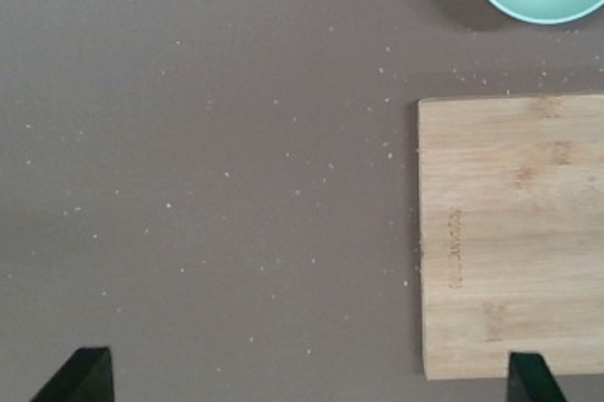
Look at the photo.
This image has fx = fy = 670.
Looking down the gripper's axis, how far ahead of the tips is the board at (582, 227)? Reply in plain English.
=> About 359 mm, forward only.
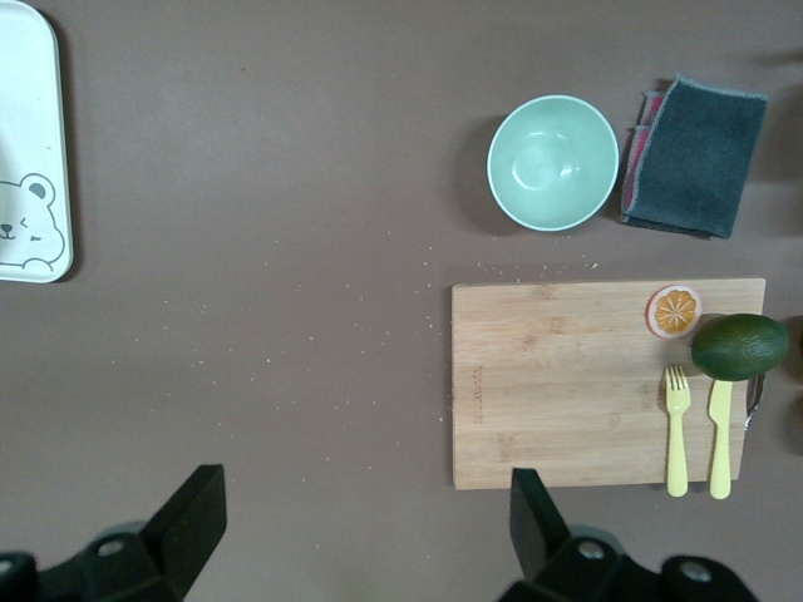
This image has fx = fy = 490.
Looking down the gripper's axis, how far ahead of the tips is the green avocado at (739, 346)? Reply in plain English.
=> About 290 mm, forward only.
